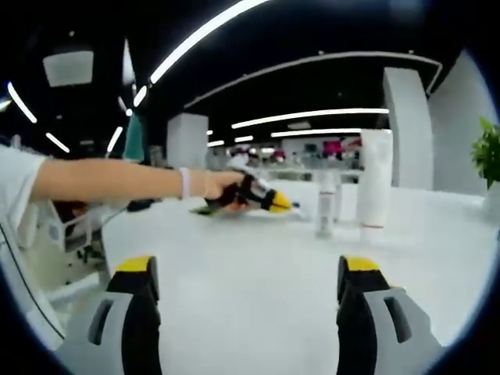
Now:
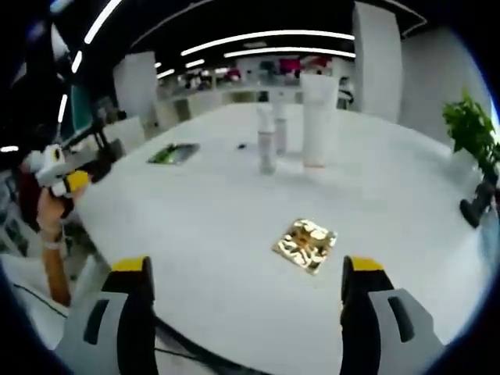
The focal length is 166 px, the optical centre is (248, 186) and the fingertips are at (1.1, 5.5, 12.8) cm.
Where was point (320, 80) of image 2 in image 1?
[378, 134]
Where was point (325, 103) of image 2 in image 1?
[383, 157]
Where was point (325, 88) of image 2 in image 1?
[383, 142]
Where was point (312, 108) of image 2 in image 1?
[372, 163]
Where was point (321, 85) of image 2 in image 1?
[379, 139]
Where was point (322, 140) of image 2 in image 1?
[382, 196]
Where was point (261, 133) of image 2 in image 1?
[322, 193]
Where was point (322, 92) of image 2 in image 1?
[380, 146]
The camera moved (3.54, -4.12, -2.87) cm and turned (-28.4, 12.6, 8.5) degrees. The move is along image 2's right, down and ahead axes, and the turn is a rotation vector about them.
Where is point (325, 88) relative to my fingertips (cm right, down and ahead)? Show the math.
Same point in image 1: (383, 142)
Lens distortion: large, but it has little effect on this depth
With the camera's turn undone = (383, 142) rotated by (28.4, -12.6, -8.5) degrees = (347, 25)
Shift in y = 25 - 88 = -63 px
Pixels from centre = 25 - 186 = -161 px
Depth = (focal length · move down - pixels from centre · move ahead) / shift = (166 · (-4.12) - (-161) · (-2.87)) / (-63) = (-683.92 - 462.07) / (-63) = -1145.99 / (-63) = 18.2 cm
Right of the camera ≈ 10.5 cm
Down from the camera ≈ -13.4 cm
Offset = (right, down, depth) - fingertips = (10.5, -13.4, 18.2) - (1.1, 5.5, 12.8) = (9.4, -18.9, 5.4) cm
Between the fingers? no
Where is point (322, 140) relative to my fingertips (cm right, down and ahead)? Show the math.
Same point in image 1: (382, 196)
Lens distortion: too large to triangulate
Depth ≈ 24.0 cm
Right of the camera ≈ 11.7 cm
Down from the camera ≈ -7.4 cm
Offset = (right, down, depth) - fingertips = (11.7, -7.4, 24.0) - (1.1, 5.5, 12.8) = (10.6, -12.9, 11.2) cm
Between the fingers? no
